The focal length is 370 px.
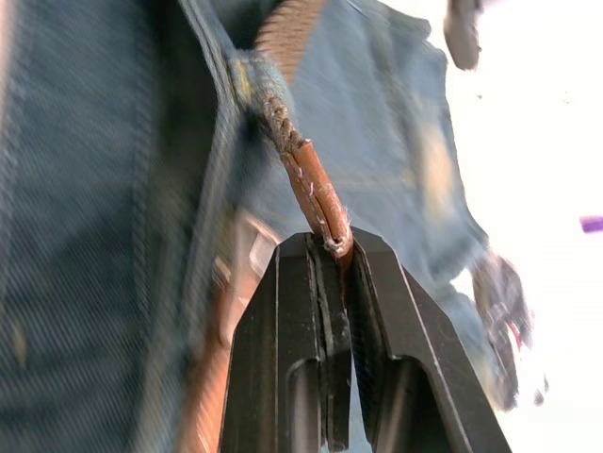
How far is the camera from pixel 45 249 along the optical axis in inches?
3.97

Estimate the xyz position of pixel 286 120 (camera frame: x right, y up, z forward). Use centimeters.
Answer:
(-0.4, 2.5, 9.0)

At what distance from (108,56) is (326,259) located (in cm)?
9.9

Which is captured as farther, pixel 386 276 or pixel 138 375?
pixel 138 375

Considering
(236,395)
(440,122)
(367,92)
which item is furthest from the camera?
(440,122)

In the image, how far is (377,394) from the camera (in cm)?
6.2

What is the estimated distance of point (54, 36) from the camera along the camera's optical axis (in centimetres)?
11.0

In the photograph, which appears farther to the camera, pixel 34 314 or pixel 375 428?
pixel 34 314

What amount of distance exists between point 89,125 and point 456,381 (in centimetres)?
11.8

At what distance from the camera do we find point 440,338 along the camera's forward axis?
0.199 ft

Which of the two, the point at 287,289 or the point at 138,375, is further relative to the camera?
the point at 138,375

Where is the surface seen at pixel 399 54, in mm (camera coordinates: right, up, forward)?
(90, 157, 343)

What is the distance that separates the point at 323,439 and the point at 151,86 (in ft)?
0.384

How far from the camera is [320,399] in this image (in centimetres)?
6.1

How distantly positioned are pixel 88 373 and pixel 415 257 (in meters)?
0.260

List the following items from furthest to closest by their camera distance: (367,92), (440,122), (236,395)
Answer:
(440,122) > (367,92) > (236,395)

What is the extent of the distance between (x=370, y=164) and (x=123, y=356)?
0.210 m

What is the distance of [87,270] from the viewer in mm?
106

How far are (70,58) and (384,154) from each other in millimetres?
225

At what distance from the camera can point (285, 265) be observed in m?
0.072

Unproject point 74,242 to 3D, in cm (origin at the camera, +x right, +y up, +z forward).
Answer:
(-6.5, -0.5, 10.6)

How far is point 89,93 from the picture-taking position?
11.3cm

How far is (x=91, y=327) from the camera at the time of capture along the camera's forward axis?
104mm
